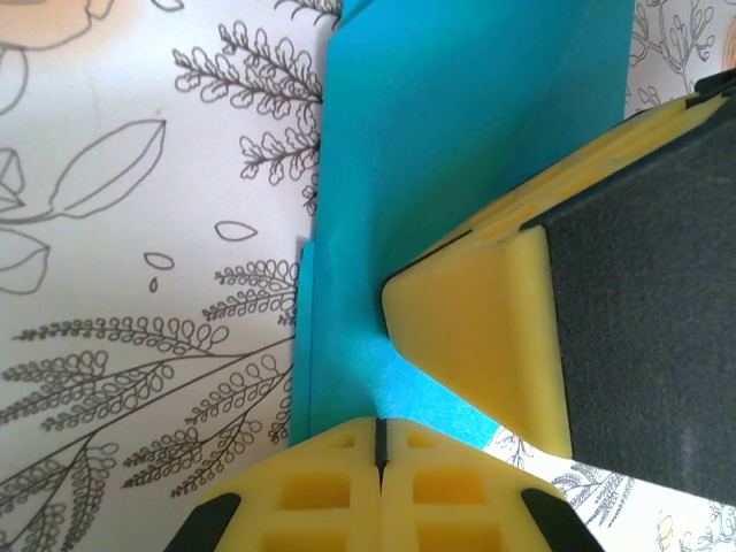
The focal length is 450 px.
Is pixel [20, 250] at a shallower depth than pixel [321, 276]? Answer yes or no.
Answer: Yes
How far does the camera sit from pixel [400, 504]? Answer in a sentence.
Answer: Pixel [400, 504] sits 6.0 centimeters from the camera.
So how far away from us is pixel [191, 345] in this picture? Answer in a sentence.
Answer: From the viewpoint of this photo, pixel [191, 345] is 7.6 centimeters away.
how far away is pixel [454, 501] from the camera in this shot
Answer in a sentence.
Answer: In this image, the depth of pixel [454, 501] is roughly 7.1 centimeters.
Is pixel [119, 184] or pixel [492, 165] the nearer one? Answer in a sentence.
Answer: Depth-wise, of pixel [119, 184] and pixel [492, 165], the nearer is pixel [119, 184].
